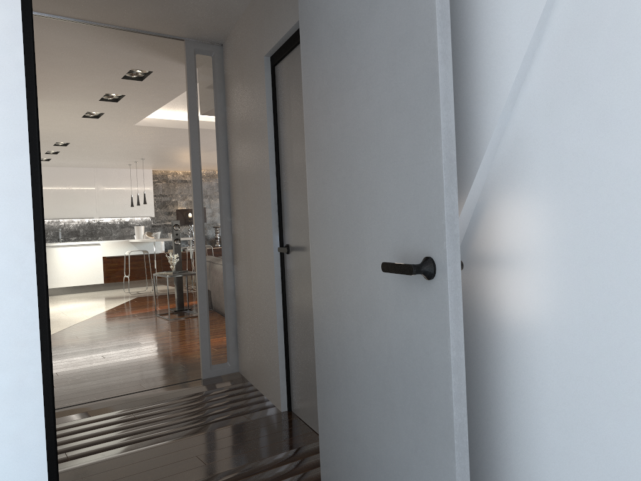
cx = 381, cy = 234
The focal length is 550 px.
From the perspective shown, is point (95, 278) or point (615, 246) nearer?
point (615, 246)

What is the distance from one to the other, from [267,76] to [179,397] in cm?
215

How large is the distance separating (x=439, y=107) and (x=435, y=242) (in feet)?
1.08

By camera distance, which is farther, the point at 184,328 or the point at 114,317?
the point at 114,317

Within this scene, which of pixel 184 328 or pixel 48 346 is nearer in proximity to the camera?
pixel 48 346

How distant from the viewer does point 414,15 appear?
1.41 m

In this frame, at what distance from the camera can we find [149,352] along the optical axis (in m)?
5.05

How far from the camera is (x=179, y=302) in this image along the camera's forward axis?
7.76 m

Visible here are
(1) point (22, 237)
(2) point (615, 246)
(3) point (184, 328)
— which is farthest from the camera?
(3) point (184, 328)

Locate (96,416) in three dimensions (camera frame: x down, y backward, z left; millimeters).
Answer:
(1096, -3333, 1726)

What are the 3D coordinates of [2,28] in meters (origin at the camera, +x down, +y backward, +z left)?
(-0.57, -1.52, 1.04)

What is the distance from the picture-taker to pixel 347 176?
1826 millimetres

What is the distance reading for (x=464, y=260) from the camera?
158cm

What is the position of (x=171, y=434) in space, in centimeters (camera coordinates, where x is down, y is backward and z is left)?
(108, -297, 113)

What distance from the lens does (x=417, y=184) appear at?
1441 millimetres

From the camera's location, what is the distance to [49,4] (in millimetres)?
3327

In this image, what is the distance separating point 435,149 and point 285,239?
1.99 m

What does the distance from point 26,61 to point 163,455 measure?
193 cm

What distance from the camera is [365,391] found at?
70.2 inches

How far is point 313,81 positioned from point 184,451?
1.93 meters

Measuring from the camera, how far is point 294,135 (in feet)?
9.77

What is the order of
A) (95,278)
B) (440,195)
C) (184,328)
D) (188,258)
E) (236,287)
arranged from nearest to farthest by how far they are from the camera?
(440,195) < (236,287) < (184,328) < (95,278) < (188,258)

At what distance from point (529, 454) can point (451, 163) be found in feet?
2.45
